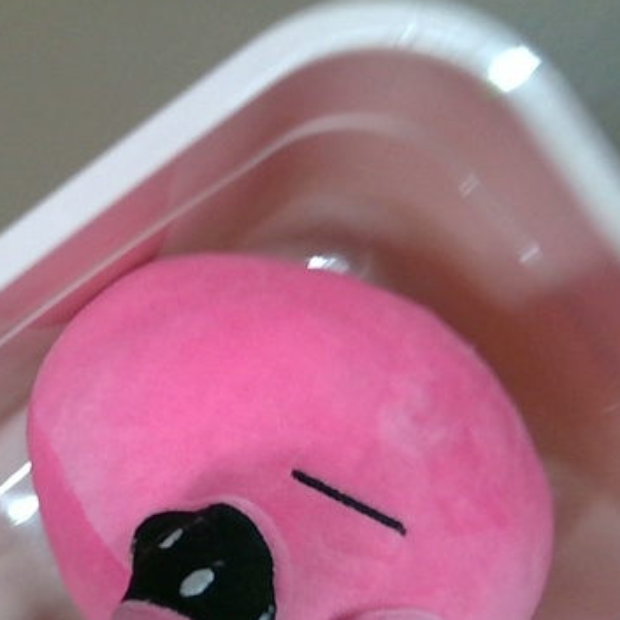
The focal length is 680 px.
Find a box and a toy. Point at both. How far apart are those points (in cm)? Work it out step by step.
Box: pixel (385, 141), depth: about 22.3 cm
Toy: pixel (288, 476), depth: about 15.2 cm
Gap in the image plane: about 10.7 cm
Depth gap = 22.3 - 15.2 = 7.1 cm
Straight-line distance = sqrt(gap in the image plane^2 + depth gap^2) = sqrt(10.7^2 + 7.1^2) = 12.8 cm
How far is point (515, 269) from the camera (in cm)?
23.1
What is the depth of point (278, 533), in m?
0.14
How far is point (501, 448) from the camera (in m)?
0.17
